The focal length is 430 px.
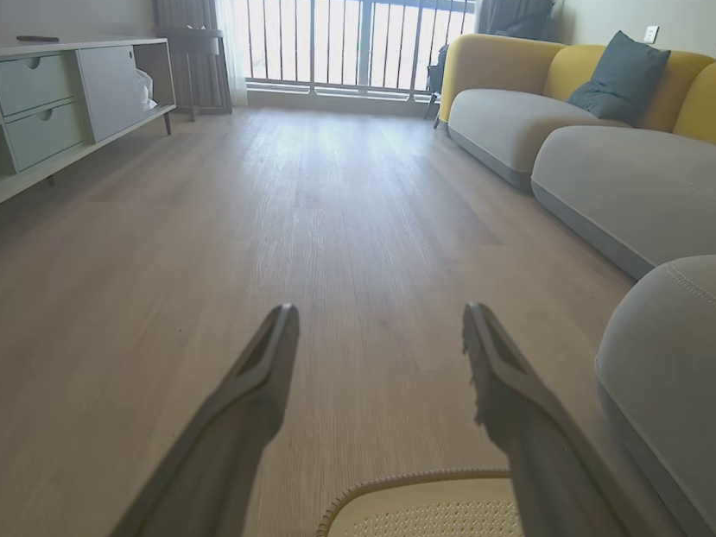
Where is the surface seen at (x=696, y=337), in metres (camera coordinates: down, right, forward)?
(0.090, 0.436, 0.508)

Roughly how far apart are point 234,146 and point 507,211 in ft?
4.730

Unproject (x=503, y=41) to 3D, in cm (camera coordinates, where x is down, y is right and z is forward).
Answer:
(-139.3, 88.7, 250.4)

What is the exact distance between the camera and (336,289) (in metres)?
1.102

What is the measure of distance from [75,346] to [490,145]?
1856mm

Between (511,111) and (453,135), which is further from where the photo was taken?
(453,135)

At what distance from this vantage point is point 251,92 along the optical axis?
11.054ft

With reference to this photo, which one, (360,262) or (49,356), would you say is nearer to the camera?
(49,356)

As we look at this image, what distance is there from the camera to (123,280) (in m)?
1.104

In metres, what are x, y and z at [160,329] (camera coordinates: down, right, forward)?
(0.130, -0.422, 0.943)

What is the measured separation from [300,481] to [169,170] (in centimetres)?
161.6

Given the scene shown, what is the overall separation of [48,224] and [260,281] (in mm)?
770

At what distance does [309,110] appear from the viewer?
10.775 feet

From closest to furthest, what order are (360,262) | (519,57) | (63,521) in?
(63,521) < (360,262) < (519,57)

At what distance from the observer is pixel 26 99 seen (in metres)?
1.196

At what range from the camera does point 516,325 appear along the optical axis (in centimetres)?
100.2

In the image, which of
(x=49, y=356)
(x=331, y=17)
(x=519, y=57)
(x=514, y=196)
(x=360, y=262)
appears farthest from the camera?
(x=331, y=17)

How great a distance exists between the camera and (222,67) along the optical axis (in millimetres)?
2891

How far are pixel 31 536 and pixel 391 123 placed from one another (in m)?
2.927

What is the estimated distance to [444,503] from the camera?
0.499 meters

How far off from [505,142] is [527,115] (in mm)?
152

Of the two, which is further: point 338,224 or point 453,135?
point 453,135

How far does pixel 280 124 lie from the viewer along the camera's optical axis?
2.777 m
